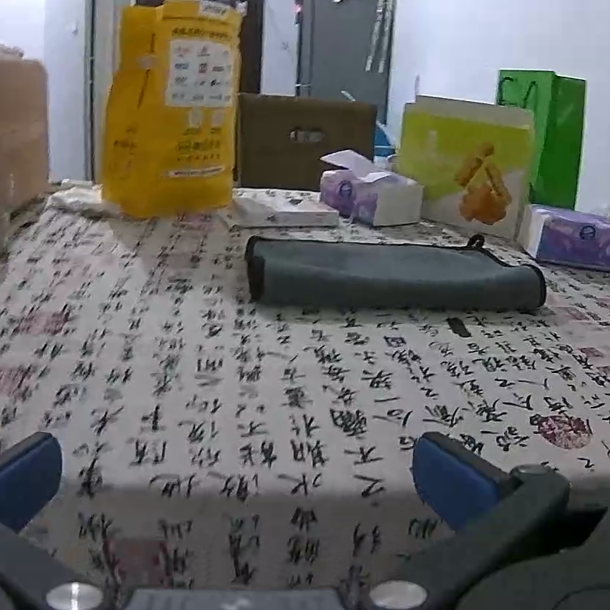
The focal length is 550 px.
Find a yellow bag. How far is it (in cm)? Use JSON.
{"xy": [173, 91], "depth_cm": 70.9}
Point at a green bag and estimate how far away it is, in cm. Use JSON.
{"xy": [555, 100], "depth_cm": 73.3}
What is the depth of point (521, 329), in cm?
46.3
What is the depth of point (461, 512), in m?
0.110
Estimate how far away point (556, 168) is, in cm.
77.3
